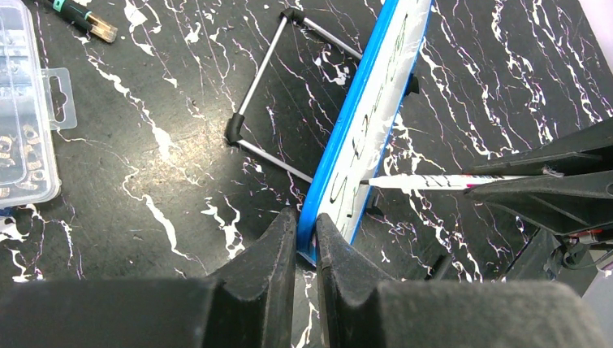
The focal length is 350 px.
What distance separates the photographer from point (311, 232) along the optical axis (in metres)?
0.135

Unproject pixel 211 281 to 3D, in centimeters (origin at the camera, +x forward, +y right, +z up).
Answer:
(3.4, -0.9, -1.1)

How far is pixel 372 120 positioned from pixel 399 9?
0.058m

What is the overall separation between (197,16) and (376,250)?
0.285 m

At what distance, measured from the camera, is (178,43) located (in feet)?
1.007

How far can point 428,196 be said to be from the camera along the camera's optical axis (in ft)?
1.331

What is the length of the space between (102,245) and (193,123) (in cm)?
11.9

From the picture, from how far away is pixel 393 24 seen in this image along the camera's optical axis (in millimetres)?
165

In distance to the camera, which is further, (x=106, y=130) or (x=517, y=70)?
(x=517, y=70)

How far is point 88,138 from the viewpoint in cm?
27.0

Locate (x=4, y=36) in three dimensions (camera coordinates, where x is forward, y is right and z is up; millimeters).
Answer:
(225, -194, 88)

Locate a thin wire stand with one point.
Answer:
(262, 67)

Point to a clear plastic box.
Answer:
(5, 115)

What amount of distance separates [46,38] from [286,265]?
289mm

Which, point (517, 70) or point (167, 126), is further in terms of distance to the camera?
point (517, 70)

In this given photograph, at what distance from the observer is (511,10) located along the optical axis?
0.519 m

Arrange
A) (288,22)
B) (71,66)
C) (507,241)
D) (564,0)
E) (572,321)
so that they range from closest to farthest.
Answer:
(572,321) < (71,66) < (288,22) < (507,241) < (564,0)

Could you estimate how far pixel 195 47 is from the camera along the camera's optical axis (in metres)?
0.313

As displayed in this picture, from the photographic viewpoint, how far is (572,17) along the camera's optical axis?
59.1 cm
